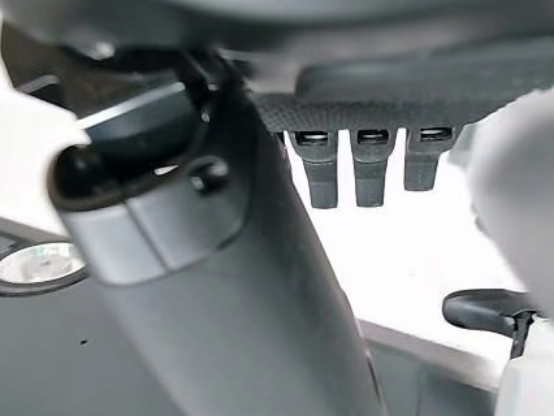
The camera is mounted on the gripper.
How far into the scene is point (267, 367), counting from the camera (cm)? Roughly 6.5 cm.
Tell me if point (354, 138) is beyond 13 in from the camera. No
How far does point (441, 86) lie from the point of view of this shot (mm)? It's roughly 63 mm from the lens.
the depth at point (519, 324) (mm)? The camera is 520 mm from point (519, 324).
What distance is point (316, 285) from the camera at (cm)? Looks like 7.0 cm.
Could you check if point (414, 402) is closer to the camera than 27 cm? No
